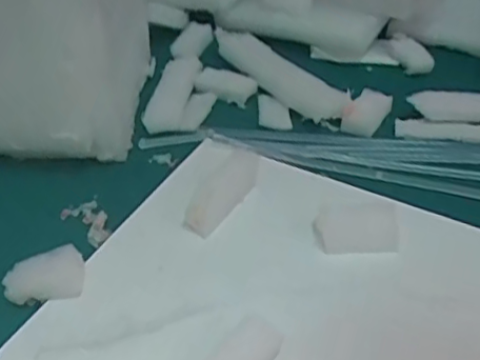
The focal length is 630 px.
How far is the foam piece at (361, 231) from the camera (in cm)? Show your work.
Edges: (313, 229), (398, 227)
Physical span: about 6.4 cm
Span in the image = sqrt((398 - 313)^2 + (229 - 227)^2) = 85 px
Distance = focal length * physical span / span in the image = 630 * 6.4 / 85 = 47.4 cm
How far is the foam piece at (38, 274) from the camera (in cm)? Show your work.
Edges: (1, 281), (84, 268)
Physical span: about 5.7 cm
Span in the image = sqrt((84 - 1)^2 + (281 - 268)^2) = 84 px
Distance = focal length * physical span / span in the image = 630 * 5.7 / 84 = 42.8 cm
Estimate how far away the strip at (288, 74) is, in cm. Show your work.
Edges: (215, 37), (342, 115)
Physical span: about 15.1 cm
Span in the image = sqrt((342 - 215)^2 + (115 - 37)^2) = 149 px
Distance = focal length * physical span / span in the image = 630 * 15.1 / 149 = 63.8 cm
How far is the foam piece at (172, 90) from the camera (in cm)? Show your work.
Edges: (185, 57), (155, 133)
Physical span: about 8.2 cm
Span in the image = sqrt((185 - 155)^2 + (133 - 57)^2) = 82 px
Distance = focal length * physical span / span in the image = 630 * 8.2 / 82 = 63.0 cm
